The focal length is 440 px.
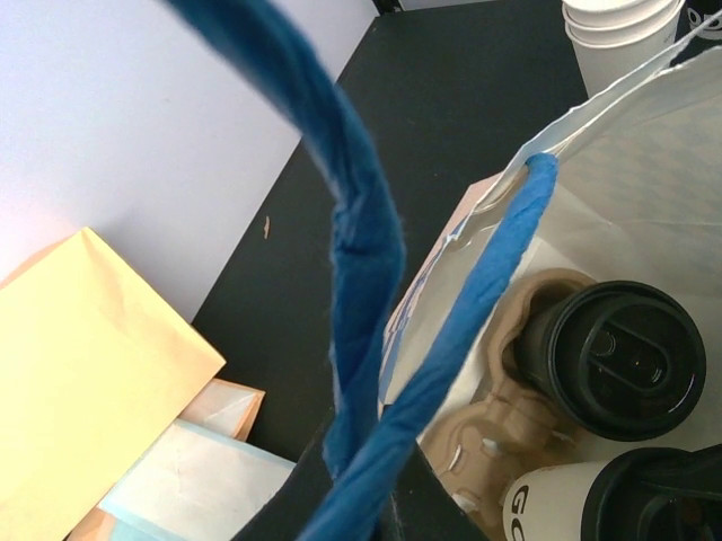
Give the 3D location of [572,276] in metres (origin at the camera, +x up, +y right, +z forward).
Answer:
(-0.002, 0.150, 0.316)

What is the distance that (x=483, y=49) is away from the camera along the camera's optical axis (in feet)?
1.925

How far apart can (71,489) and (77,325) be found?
0.526 feet

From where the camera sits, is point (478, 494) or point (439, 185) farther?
point (439, 185)

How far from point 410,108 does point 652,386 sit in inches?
18.77

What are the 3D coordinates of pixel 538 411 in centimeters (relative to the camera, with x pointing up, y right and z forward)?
(-9.7, 12.3, 30.8)

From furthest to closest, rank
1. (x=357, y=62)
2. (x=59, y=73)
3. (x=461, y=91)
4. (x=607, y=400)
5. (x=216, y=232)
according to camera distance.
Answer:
(x=357, y=62) > (x=216, y=232) > (x=461, y=91) > (x=59, y=73) > (x=607, y=400)

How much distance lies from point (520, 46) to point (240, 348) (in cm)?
52.7

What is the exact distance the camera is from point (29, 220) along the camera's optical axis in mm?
481

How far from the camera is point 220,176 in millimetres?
638

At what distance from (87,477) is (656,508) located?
48.1 centimetres

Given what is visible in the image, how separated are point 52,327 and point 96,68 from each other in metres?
0.290

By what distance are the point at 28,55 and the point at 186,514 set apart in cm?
48.3

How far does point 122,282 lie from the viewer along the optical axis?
45.9 centimetres

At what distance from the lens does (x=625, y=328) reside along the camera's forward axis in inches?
9.62

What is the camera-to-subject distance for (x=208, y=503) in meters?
0.424

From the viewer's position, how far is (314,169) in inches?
25.91

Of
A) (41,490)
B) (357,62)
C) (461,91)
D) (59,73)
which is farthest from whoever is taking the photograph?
(357,62)

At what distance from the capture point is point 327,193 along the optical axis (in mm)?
619

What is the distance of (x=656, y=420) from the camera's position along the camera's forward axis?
0.234m

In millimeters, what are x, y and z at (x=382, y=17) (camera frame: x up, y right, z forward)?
(434, 35, 743)

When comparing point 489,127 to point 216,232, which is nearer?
point 489,127

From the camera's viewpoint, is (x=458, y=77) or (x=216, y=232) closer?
(x=458, y=77)
